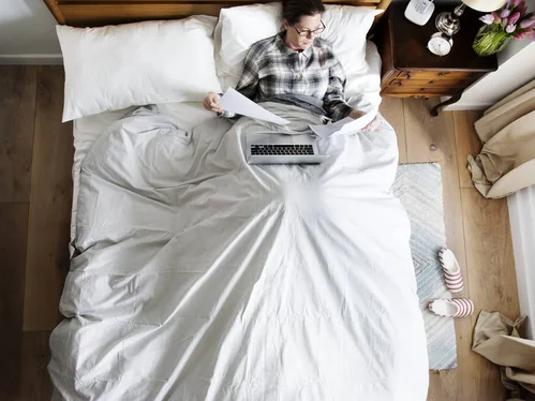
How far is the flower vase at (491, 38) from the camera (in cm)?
160.8
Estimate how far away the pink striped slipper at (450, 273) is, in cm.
188.1
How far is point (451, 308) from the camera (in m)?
1.848
